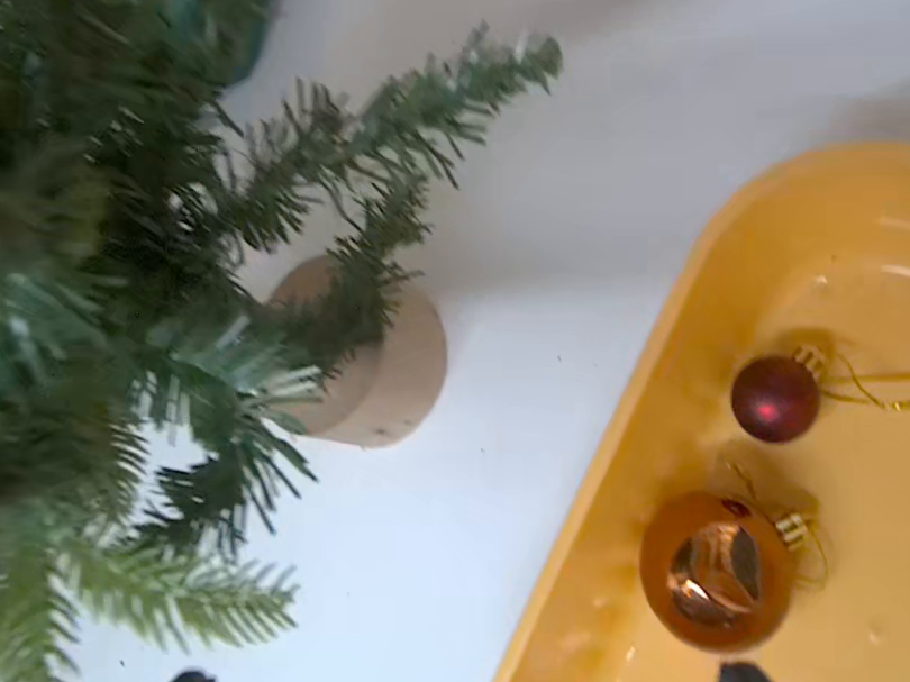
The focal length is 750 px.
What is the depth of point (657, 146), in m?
0.321
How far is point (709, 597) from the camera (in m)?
0.241
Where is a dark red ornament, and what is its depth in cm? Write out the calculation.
Position in the image: (772, 391)
Edges: (755, 437), (794, 360)
Apparent span = √((794 - 755)² + (437 - 360)²) = 86 px
Real span ≈ 2.7 cm
Depth = focal length · real span / apparent span = 750 · 2.7 / 86 = 23.5 cm
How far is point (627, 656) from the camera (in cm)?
27.9
